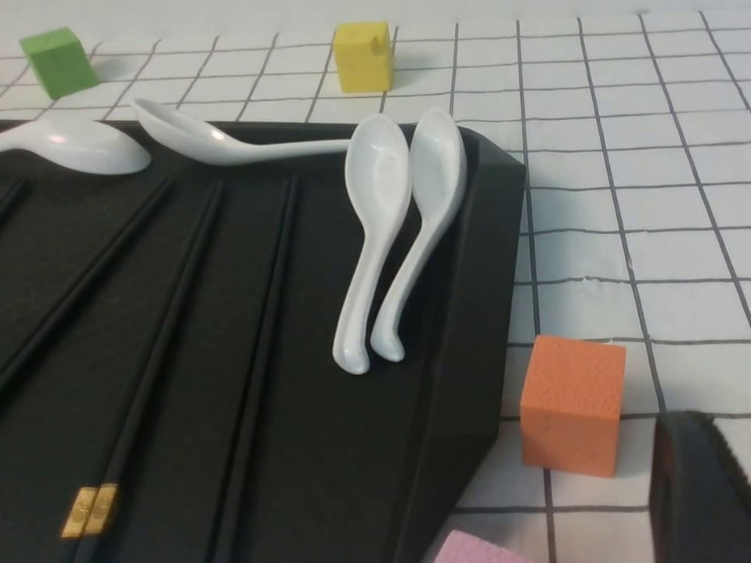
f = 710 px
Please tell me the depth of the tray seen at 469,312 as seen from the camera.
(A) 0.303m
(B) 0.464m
(A) 0.303m
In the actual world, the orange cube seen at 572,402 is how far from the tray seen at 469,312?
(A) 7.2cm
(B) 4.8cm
(A) 7.2cm
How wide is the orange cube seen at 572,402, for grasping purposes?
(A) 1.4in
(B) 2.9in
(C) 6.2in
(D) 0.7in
(A) 1.4in
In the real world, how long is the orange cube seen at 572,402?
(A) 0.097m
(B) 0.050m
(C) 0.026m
(B) 0.050m
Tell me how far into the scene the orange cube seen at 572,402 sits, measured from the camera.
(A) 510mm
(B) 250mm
(B) 250mm
